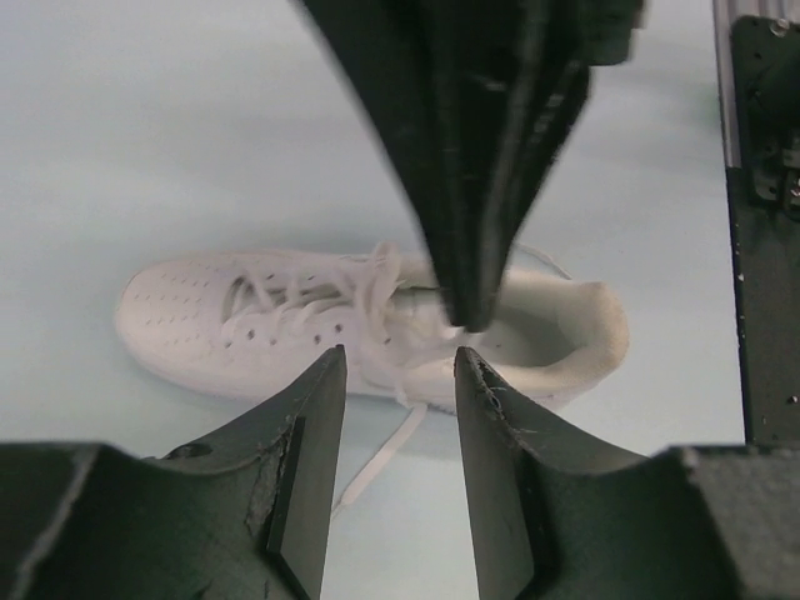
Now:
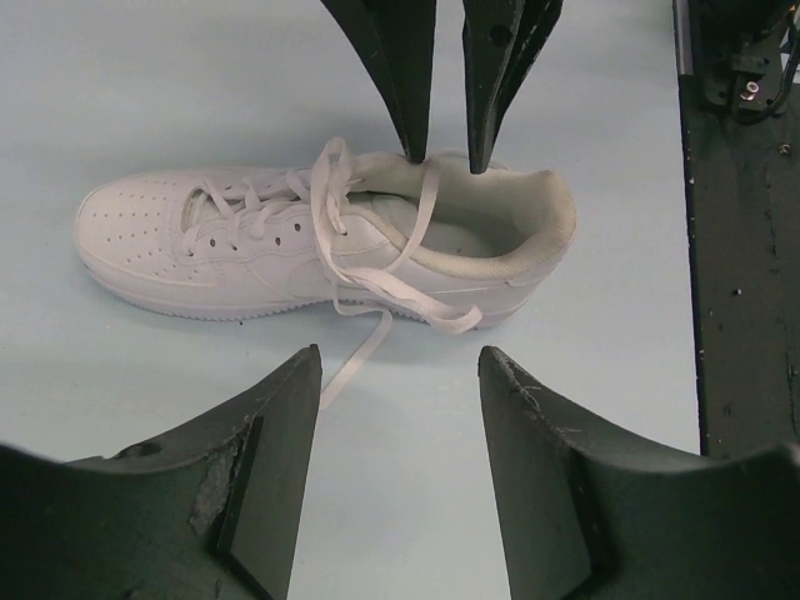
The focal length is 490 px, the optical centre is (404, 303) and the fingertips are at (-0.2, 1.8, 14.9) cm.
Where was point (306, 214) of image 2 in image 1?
[348, 317]
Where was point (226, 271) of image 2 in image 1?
[261, 362]
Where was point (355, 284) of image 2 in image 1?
[390, 382]
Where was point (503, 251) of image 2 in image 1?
[548, 361]
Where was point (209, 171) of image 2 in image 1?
[253, 256]
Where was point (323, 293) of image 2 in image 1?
[358, 388]
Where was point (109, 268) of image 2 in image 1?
[148, 350]
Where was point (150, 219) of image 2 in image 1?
[191, 305]
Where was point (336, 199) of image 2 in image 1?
[381, 304]
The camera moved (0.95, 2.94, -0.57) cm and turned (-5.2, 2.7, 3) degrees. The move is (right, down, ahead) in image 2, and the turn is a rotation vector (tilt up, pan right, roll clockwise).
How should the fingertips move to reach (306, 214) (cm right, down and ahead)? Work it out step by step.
Same point in image 1: (348, 317)
Lens distortion: small
With the camera's turn undone = (348, 317) rotated by (5.2, -2.7, -3) degrees = (324, 276)
Disparity in y = 276 - 214 = 62 px
Pixels from centre = 276 - 303 = -27 px
Depth = (focal length * move down - pixels from centre * move ahead) / disparity = (490 * 2.94 - (-27) * (-0.57)) / 62 = (1440.6 - 15.39) / 62 = 1425.21 / 62 = 23.0 cm
Right of the camera = (x - centre x) * depth / focal length = (306 - 404) * 23.0 / 490 = -4.6 cm
Down from the camera = (y - centre y) * depth / focal length = (214 - 303) * 23.0 / 490 = -4.2 cm
From the fingertips = (right, down, depth) - fingertips = (-4.6, -4.2, 23.0) - (-0.2, 1.8, 14.9) = (-4.4, -6.0, 8.1) cm
Is that point where the fingertips would close? no
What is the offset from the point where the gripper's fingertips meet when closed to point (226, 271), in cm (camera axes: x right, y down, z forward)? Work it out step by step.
Same point in image 1: (261, 362)
Lens distortion: small
With the camera's turn undone = (261, 362) rotated by (5.2, -2.7, -3) degrees = (239, 326)
Disparity in y = 326 - 271 = 55 px
Pixels from centre = 326 - 303 = 23 px
Depth = (focal length * move down - pixels from centre * move ahead) / disparity = (490 * 2.94 - 23 * (-0.57)) / 55 = (1440.6 - (-13.11)) / 55 = 1453.71 / 55 = 26.4 cm
Right of the camera = (x - centre x) * depth / focal length = (226 - 404) * 26.4 / 490 = -9.6 cm
Down from the camera = (y - centre y) * depth / focal length = (271 - 303) * 26.4 / 490 = -1.7 cm
From the fingertips = (right, down, depth) - fingertips = (-9.6, -1.7, 26.4) - (-0.2, 1.8, 14.9) = (-9.4, -3.5, 11.5) cm
Is that point where the fingertips would close? no
